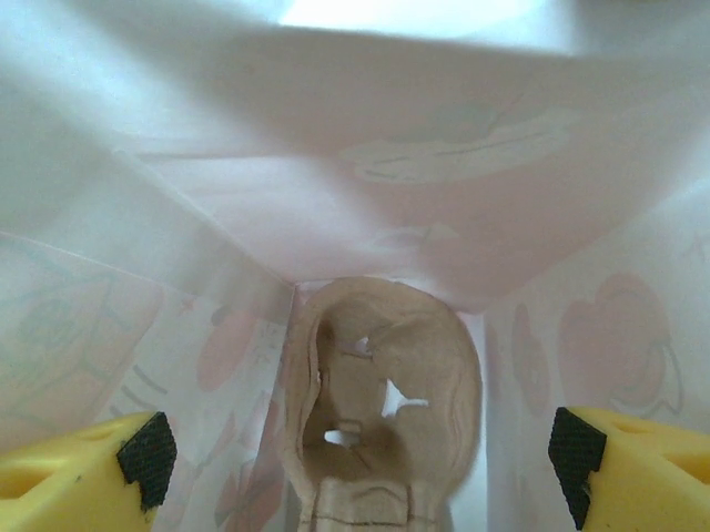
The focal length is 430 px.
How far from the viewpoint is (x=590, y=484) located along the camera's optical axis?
8.1cm

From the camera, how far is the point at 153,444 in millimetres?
86

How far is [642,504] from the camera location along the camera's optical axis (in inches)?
2.62

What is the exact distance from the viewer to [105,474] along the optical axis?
7.0cm

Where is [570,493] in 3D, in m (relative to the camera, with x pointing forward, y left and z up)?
(0.087, -0.043, -0.047)

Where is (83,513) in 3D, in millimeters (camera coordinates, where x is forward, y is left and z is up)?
(65, 42, -38)

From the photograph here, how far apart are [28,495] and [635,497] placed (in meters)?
0.091

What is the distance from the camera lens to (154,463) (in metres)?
0.086

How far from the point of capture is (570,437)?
87 millimetres

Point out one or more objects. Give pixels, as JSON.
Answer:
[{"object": "pale bag wall", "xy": [387, 133]}]

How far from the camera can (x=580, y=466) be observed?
0.084 m

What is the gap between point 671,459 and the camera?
0.226 feet
